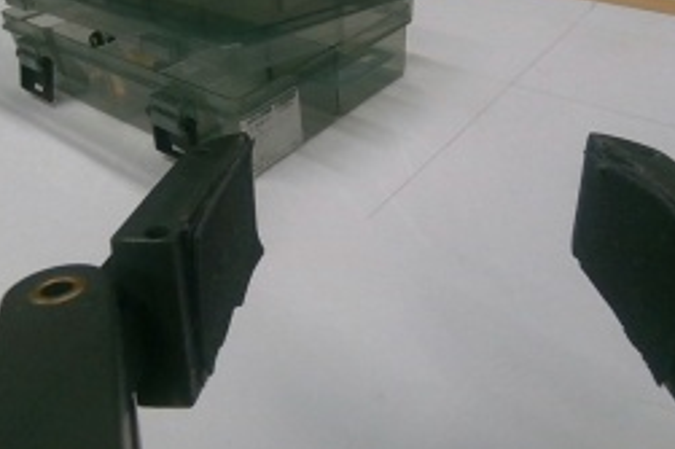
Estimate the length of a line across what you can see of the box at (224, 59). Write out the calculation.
Actual size ≈ 21.0 cm
Endpoints: (4, 15), (378, 90)
Size in the image = sqrt((378 - 4)^2 + (90 - 15)^2) = 381 px
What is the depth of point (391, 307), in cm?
19.5
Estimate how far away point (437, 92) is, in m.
0.319
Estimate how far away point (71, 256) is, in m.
0.220
